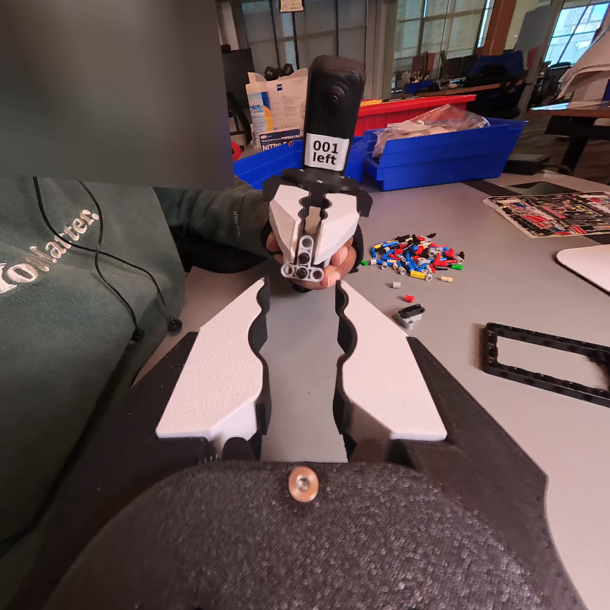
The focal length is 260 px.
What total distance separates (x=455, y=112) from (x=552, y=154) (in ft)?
11.167

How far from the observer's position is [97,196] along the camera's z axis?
22.6 cm

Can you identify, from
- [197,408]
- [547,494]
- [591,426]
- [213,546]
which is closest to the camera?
[213,546]

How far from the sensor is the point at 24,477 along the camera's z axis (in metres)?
0.150

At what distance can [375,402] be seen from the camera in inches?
2.74

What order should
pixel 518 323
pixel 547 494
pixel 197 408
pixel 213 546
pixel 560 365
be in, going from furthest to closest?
pixel 518 323 → pixel 560 365 → pixel 547 494 → pixel 197 408 → pixel 213 546

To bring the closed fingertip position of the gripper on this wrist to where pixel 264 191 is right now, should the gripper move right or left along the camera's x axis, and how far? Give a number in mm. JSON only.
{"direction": "left", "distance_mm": 31}

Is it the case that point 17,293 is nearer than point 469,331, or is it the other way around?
point 17,293

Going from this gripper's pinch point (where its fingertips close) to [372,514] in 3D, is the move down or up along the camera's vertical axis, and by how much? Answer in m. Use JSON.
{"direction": "down", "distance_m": 0.052}

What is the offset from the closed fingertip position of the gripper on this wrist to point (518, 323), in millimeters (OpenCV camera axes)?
(202, 32, 90)

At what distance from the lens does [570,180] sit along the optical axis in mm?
519

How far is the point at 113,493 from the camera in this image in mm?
51

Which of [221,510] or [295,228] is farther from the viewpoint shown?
[295,228]

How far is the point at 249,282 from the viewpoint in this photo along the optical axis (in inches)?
13.83

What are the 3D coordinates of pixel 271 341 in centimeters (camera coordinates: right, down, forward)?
(-3.4, 3.7, 25.9)

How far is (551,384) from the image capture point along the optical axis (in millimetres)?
185

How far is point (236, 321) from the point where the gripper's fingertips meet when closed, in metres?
0.063

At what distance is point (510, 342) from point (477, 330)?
2.6 centimetres

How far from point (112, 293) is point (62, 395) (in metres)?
0.081

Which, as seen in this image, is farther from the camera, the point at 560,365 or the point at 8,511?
the point at 560,365

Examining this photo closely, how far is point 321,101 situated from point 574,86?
35.2cm

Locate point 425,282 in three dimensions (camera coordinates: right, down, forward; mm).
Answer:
(145, -27, 307)

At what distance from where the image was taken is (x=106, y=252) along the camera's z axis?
0.221m

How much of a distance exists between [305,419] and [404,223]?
1.249 ft

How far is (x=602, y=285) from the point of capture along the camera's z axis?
10.43 inches

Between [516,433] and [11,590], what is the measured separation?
0.331 meters

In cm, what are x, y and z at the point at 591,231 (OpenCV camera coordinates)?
(39.8, -10.2, 35.6)
